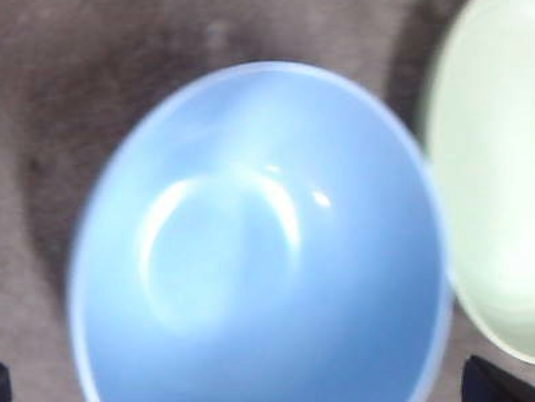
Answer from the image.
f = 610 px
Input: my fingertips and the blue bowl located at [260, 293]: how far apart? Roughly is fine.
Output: About 11 cm.
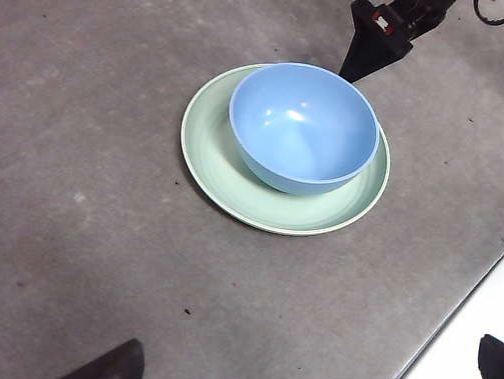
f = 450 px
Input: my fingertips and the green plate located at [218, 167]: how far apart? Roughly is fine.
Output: About 32 cm.
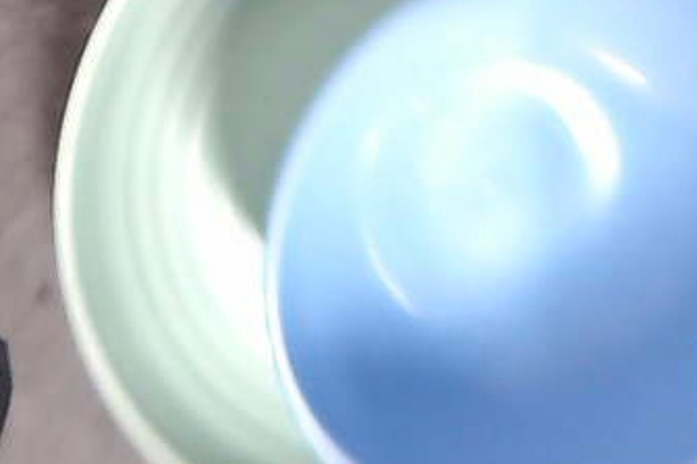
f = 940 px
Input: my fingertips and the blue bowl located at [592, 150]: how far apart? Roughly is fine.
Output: About 15 cm.
